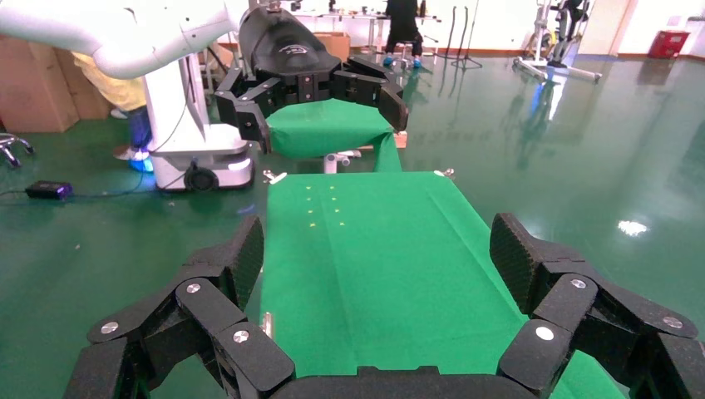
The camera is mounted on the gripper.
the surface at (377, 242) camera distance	0.86 m
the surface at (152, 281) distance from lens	1.47 m
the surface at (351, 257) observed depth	0.81 m
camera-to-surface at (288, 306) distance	0.69 m
